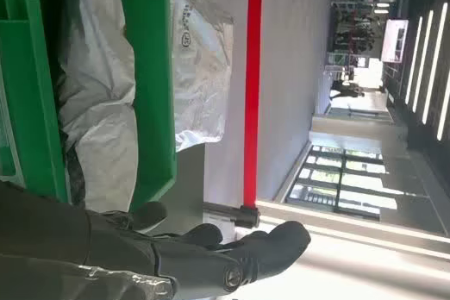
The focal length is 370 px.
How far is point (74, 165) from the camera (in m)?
0.38
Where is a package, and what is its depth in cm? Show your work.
Pixel: (96, 88)
Opposite edges: (64, 71), (133, 68)
Span in the image = sqrt((133 - 64)^2 + (71 - 68)^2) = 69 px
Real span: about 7.4 cm
Distance from the camera = focal length * real span / span in the image = 370 * 7.4 / 69 = 39.7 cm
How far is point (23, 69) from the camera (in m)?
0.36
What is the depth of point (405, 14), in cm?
493.9
